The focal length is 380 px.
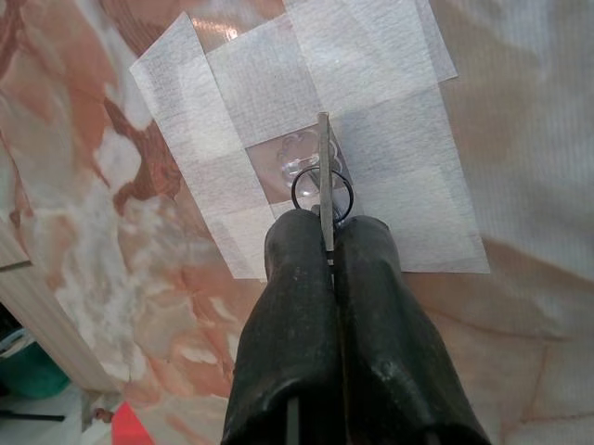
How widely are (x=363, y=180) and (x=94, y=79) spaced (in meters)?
0.125

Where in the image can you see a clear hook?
(303, 158)

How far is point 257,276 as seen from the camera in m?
0.180

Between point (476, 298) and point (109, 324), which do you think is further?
point (109, 324)

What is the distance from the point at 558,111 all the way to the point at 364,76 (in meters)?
0.056

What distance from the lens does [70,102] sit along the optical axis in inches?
6.91

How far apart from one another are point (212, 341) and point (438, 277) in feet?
0.449

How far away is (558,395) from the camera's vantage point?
14.7 cm

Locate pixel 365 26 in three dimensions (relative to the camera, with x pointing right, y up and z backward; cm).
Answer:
(1.9, 5.9, -11.2)

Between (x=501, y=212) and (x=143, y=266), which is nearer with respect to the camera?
(x=501, y=212)

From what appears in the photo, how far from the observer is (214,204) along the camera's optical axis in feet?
0.553

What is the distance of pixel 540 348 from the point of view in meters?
0.140

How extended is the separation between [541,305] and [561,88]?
0.073 m

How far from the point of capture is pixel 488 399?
16.0 cm

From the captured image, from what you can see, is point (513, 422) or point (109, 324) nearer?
point (513, 422)

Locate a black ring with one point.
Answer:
(351, 194)

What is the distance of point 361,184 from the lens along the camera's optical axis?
0.445 ft

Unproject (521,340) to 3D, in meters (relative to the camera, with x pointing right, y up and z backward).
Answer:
(0.083, -0.044, -0.141)

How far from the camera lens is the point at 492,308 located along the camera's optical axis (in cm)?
13.9
